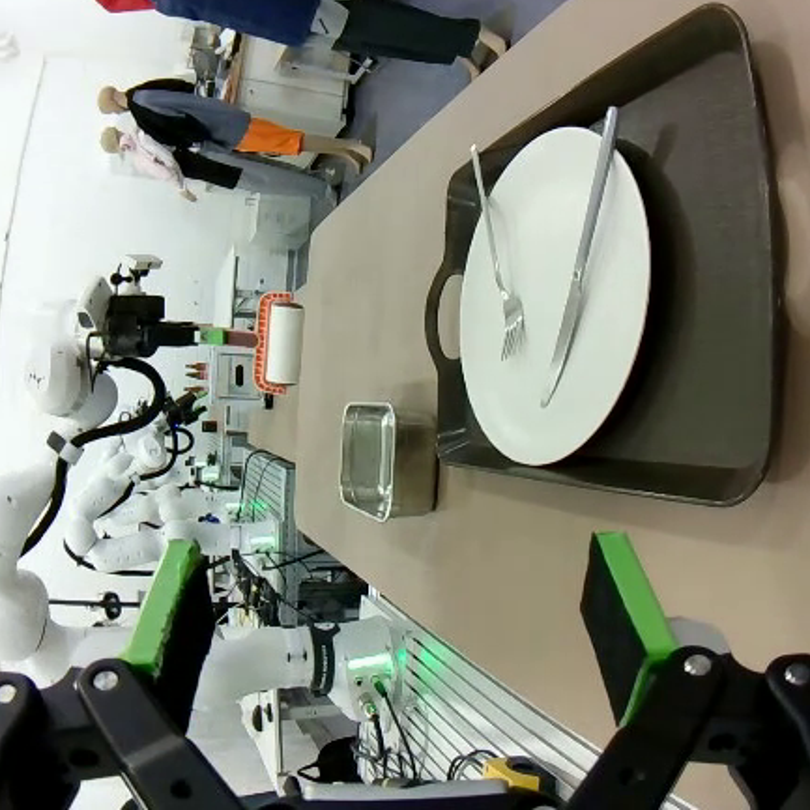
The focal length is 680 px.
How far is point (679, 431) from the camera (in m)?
0.39
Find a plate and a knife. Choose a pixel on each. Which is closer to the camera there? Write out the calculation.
Plate: pixel (541, 193), depth ≈ 52.8 cm
Knife: pixel (573, 305), depth ≈ 47.5 cm
Comparison: 47.5 < 52.8
Closer to the camera: knife
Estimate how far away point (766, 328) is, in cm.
32.3
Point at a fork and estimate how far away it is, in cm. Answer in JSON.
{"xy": [511, 305], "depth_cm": 56.0}
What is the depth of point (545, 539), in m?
0.52
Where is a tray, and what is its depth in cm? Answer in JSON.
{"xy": [685, 436], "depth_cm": 38.6}
